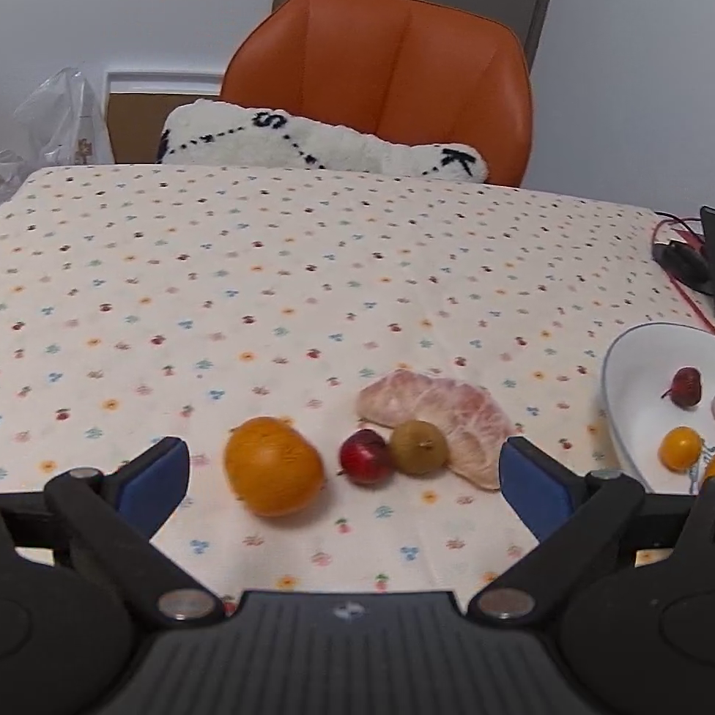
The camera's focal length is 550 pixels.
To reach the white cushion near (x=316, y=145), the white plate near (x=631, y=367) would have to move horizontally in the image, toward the left.
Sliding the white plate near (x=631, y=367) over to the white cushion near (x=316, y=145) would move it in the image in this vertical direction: up.
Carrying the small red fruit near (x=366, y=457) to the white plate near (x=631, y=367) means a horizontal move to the right in the frame.
